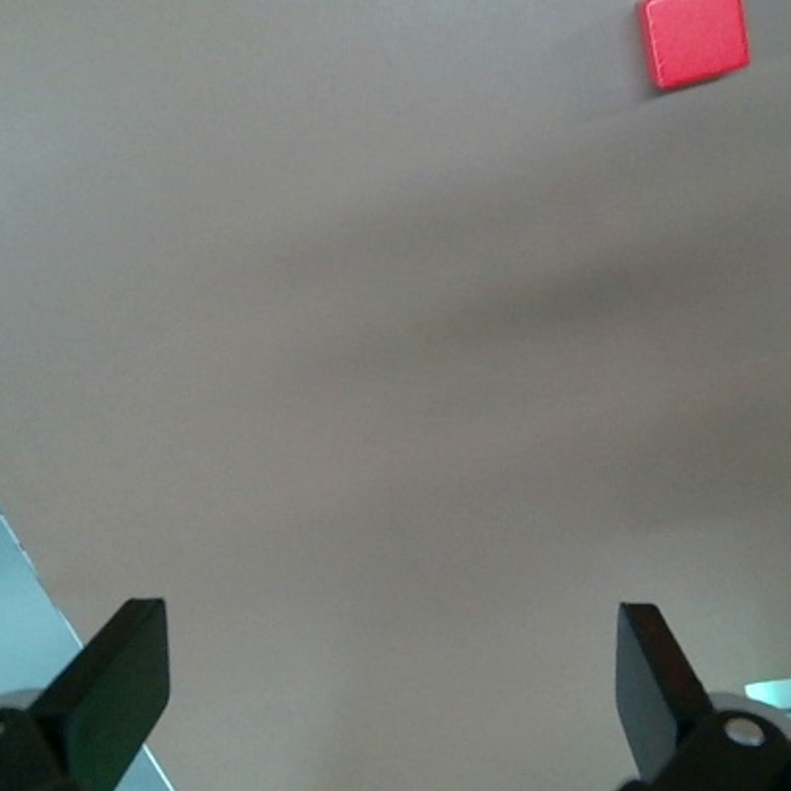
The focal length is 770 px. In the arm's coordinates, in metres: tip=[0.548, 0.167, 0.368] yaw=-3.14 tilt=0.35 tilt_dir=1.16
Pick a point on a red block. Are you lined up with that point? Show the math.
Red block: at (693, 22)
Spot straight below the gripper: (507, 198)
Offset right in the image ≈ 0.101 m
Offset up in the image ≈ 0.109 m
Image right, in the arm's axes = (cos(yaw), sin(yaw)) = (cos(-3.14), sin(-3.14)) = (-1.000, -0.002)
Image up, in the arm's axes = (-sin(yaw), cos(yaw)) = (0.002, -1.000)
Move = offset right × image right + offset up × image up = 0.101 × (-1.000, -0.002) + 0.109 × (0.002, -1.000) = (-0.101, -0.109) m
Target = tip + move = (0.548, 0.167) + (-0.101, -0.109) = (0.447, 0.058) m
Length of the move = √((-0.101)² + (-0.109)²) = 0.149 m
Lined up (within 0.02 m)? 0.149 ≥ 0.02, so no
